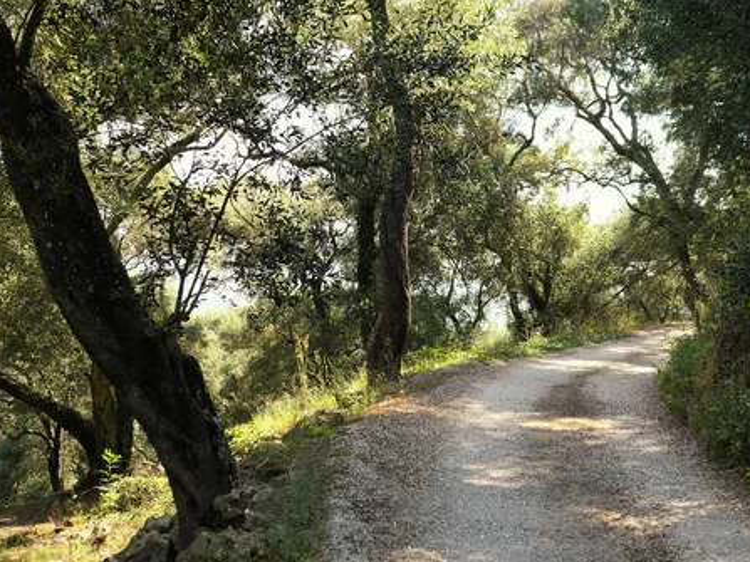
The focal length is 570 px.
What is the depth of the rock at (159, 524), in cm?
695.7
